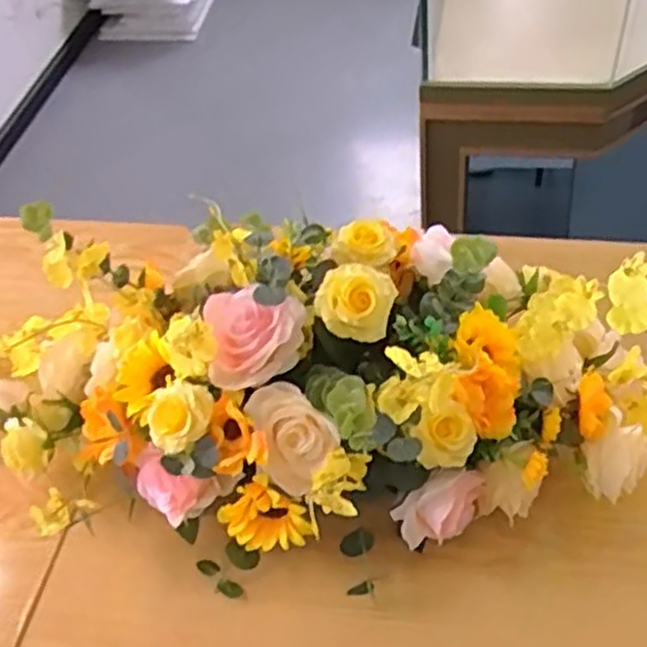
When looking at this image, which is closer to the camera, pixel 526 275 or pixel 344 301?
pixel 344 301

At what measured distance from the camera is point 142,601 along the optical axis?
0.675 metres

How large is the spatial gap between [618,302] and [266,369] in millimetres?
269

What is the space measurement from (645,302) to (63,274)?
1.517 ft

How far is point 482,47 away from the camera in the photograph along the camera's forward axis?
1.512 metres

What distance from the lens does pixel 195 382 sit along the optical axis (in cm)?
61.3

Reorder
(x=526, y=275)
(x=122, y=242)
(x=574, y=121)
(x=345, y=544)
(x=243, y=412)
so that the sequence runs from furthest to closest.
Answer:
1. (x=574, y=121)
2. (x=122, y=242)
3. (x=526, y=275)
4. (x=345, y=544)
5. (x=243, y=412)

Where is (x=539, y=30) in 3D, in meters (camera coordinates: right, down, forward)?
(0.431, -0.581, 1.532)

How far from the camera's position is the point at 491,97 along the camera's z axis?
1247 mm

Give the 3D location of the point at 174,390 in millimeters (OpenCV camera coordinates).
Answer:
(-117, 54, 599)

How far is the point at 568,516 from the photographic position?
682 millimetres

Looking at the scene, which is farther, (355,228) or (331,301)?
(355,228)

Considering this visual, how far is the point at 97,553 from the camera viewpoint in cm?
70.7

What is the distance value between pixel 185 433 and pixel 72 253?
7.43 inches

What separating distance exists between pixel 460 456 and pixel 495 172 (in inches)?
86.72

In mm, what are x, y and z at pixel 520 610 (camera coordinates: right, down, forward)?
(173, 253, 637)

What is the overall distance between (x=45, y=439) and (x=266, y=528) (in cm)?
21.9

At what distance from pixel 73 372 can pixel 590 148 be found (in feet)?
3.178

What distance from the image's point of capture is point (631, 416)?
2.173 feet

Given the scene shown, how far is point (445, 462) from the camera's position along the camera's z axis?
0.574 m

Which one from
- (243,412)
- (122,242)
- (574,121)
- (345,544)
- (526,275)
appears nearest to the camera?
(243,412)

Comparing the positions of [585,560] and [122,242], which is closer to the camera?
[585,560]

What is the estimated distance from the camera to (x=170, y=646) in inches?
25.47
